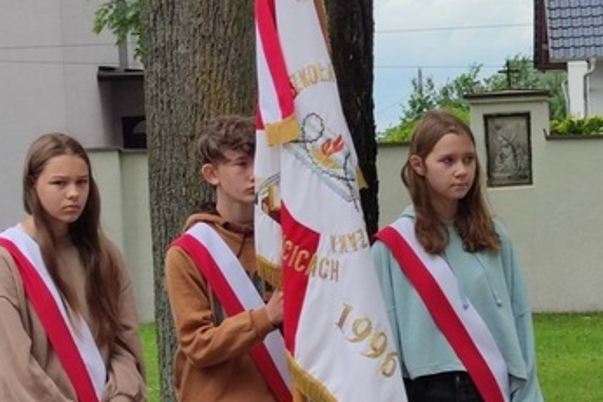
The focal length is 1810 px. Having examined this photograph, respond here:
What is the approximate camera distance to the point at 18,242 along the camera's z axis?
5350 mm

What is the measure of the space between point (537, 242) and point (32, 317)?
19.4m

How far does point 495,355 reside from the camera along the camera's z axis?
546cm

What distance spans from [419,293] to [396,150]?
1884 centimetres

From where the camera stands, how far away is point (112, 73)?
36528mm

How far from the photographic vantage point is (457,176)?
17.9ft

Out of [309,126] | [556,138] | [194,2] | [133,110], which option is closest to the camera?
[309,126]

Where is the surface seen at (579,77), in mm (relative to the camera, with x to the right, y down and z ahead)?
(6524, -2902, 42604)

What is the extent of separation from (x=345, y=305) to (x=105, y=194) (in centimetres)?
1943

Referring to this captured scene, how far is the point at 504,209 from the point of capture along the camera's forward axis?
2434cm

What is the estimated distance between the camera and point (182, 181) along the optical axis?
6.16 metres

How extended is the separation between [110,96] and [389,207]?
1394cm

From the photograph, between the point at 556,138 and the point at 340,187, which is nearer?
the point at 340,187

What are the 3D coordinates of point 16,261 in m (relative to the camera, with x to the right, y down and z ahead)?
(-0.83, 0.18, 5.30)

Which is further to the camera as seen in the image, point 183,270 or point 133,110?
point 133,110

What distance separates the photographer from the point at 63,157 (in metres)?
5.39

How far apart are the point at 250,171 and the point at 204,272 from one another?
0.32 metres

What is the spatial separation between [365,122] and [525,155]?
12896mm

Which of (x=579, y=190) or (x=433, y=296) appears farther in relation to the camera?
(x=579, y=190)

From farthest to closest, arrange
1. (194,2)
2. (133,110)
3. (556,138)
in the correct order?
(133,110) > (556,138) > (194,2)

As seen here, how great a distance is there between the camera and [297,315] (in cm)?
506

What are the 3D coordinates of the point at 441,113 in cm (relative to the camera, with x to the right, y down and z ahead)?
(43, -27, 559)

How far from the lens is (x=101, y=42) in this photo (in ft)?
120
